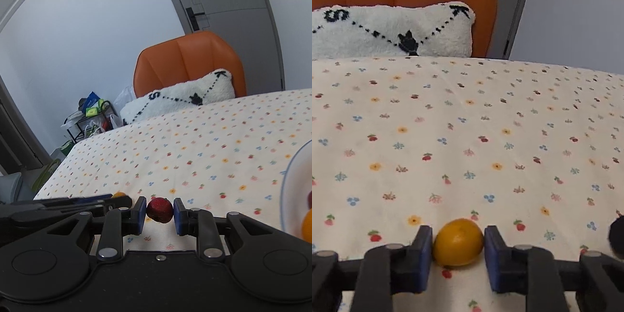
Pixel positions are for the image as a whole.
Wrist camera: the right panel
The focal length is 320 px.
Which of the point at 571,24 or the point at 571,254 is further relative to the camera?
the point at 571,24

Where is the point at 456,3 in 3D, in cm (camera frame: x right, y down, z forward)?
(-2.6, -35.5, 67.2)

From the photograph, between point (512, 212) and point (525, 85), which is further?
point (525, 85)

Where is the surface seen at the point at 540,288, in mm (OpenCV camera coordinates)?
(20, 36, 78)

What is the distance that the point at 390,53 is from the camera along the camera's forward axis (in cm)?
59.8

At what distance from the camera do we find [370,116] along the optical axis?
24.6 cm

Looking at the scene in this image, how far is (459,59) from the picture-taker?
0.367 meters

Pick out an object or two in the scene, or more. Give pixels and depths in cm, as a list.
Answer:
- small orange [458, 242]: 15.1 cm
- white cushion [367, 33]: 55.6 cm

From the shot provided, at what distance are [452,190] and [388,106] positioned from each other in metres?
0.106

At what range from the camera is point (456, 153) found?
0.232 meters

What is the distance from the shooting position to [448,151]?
0.231 m

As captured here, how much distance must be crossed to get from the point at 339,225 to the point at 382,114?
0.380 ft

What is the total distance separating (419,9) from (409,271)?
25.91 inches

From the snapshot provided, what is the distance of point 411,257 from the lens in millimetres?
109

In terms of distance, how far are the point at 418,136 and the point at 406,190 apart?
5.6 cm

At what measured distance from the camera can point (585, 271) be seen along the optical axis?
0.091 metres

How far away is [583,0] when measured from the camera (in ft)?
4.146

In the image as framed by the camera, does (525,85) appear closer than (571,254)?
No
